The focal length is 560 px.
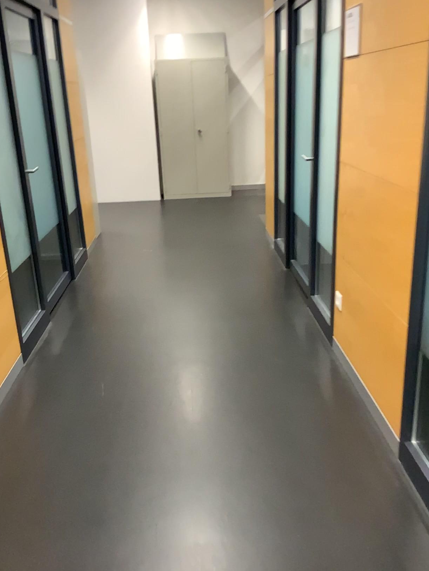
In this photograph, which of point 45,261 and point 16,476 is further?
point 45,261

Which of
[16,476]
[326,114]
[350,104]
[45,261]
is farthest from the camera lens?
[45,261]

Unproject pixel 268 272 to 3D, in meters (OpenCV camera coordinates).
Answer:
(0.45, -0.11, 4.64)

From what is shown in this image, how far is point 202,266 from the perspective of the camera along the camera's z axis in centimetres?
481

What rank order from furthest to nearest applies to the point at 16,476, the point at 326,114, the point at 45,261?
the point at 45,261 → the point at 326,114 → the point at 16,476

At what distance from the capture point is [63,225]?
4487 millimetres

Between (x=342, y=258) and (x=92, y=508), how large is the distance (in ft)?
5.70

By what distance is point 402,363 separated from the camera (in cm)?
218

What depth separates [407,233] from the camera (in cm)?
206

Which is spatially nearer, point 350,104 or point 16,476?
point 16,476

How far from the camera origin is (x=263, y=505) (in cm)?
206

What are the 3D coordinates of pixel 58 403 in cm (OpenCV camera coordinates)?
(-78, 59, 278)

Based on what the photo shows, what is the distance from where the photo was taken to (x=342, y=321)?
3025 mm

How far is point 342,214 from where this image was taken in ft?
9.55

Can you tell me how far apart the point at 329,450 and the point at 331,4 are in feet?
7.64

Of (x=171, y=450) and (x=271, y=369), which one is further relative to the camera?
(x=271, y=369)

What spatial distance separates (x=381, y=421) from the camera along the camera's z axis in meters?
2.45

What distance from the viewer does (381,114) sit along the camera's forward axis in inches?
87.2

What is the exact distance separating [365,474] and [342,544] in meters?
0.39

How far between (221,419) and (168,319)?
4.14 ft

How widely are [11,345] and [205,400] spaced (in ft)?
3.42

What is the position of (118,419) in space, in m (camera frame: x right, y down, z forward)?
(-0.45, 0.63, 2.63)

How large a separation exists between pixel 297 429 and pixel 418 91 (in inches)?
58.5
